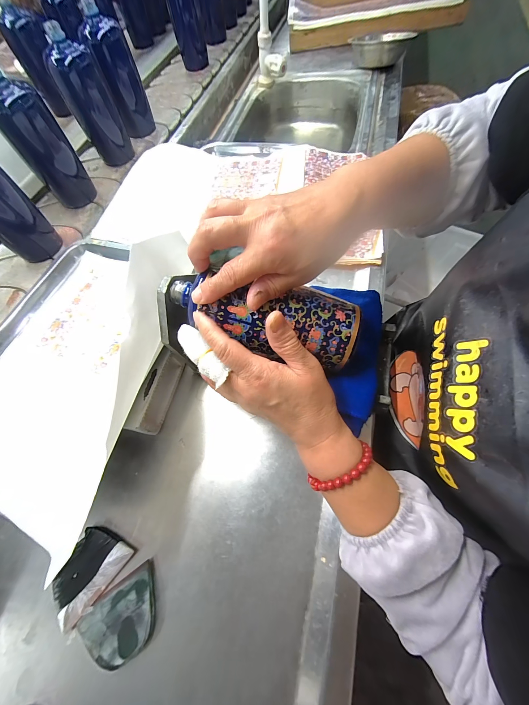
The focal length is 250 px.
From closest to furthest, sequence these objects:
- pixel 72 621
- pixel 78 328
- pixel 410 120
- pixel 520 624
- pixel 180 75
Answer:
1. pixel 520 624
2. pixel 72 621
3. pixel 78 328
4. pixel 180 75
5. pixel 410 120

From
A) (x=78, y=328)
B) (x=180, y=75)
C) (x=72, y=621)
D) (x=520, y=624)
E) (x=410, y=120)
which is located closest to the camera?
(x=520, y=624)

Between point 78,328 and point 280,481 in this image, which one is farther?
point 78,328

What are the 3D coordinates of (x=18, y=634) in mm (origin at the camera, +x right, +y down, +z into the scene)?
(-252, 289, 257)

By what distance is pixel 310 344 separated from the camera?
23.2 cm

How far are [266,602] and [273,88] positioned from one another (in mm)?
1127

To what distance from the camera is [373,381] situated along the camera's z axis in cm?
26.4

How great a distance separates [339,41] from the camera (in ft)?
2.605

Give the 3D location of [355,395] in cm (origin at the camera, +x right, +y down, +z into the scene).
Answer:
(9.4, 4.4, 25.8)

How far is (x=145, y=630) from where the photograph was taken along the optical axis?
0.780 feet

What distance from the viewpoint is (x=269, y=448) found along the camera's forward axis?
0.982 ft

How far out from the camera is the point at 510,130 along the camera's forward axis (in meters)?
0.214

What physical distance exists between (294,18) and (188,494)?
1.268m

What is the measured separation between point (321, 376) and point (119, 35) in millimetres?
797

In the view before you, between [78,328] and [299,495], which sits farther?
[78,328]

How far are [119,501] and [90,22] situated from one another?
859 millimetres

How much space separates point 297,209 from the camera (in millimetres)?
192

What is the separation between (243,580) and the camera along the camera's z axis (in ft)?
0.828

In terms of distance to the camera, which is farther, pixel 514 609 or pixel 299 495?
pixel 299 495

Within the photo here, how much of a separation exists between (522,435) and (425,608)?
14.2 cm

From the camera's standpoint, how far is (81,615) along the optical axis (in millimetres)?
254

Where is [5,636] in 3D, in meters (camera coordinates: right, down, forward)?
(-0.265, 0.290, 0.257)

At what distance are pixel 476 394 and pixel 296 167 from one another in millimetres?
518
